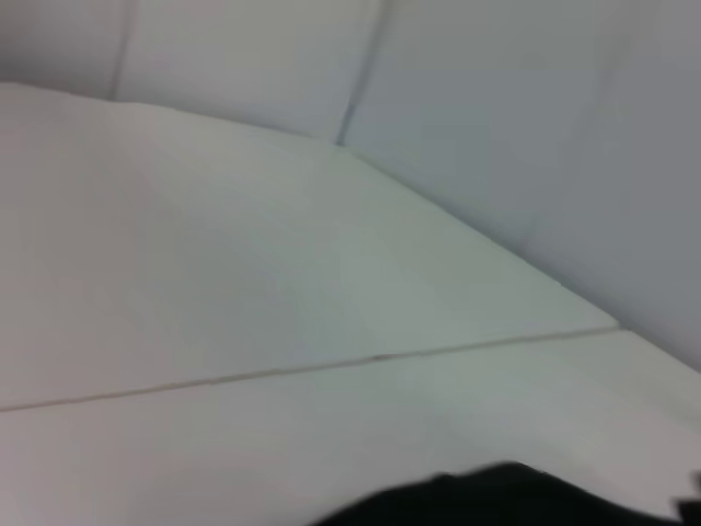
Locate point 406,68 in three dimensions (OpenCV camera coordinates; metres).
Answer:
(0.100, -0.311, 1.050)

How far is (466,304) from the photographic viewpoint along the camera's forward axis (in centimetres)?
68.1

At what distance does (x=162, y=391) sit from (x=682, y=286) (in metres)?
0.669

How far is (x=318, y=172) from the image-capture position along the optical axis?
0.922 meters

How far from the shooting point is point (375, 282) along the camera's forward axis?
637mm

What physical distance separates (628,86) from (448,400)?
55.4 cm

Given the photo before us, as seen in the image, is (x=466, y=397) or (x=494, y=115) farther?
(x=494, y=115)

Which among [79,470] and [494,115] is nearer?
[79,470]

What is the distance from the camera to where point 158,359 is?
0.391 meters

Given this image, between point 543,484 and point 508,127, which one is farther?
point 508,127

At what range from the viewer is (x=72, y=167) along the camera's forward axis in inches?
23.92

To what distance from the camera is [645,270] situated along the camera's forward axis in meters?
0.832

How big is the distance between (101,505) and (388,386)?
0.749ft

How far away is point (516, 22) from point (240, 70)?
0.393 metres

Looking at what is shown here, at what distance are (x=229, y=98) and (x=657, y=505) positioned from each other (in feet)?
2.504

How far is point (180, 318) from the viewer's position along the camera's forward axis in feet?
1.451

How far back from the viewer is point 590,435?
0.523 metres

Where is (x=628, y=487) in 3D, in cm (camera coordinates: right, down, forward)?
(19.9, 15.4, 47.1)

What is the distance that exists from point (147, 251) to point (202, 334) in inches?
4.35

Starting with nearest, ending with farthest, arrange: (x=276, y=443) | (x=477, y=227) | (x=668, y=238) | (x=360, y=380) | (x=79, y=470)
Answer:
(x=79, y=470)
(x=276, y=443)
(x=360, y=380)
(x=668, y=238)
(x=477, y=227)

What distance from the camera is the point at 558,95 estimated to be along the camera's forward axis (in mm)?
897

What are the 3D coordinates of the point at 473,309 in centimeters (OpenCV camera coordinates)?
(13.2, 4.3, 67.3)

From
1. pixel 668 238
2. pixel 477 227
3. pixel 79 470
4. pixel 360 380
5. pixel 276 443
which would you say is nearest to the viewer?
pixel 79 470
